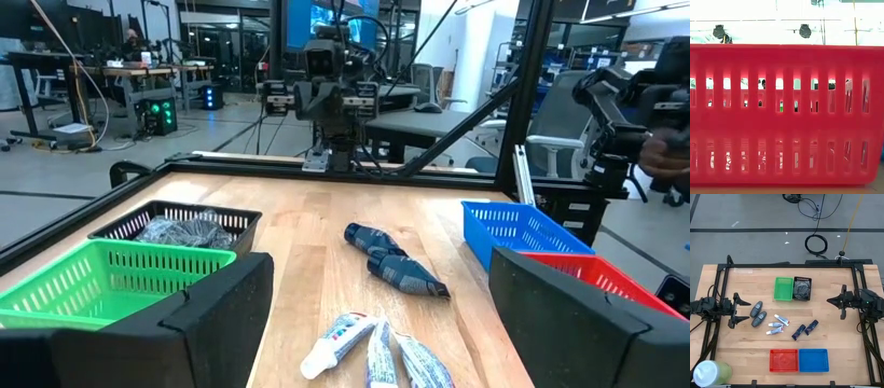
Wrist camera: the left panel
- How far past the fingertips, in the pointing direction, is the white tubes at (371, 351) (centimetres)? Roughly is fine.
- 13 centimetres
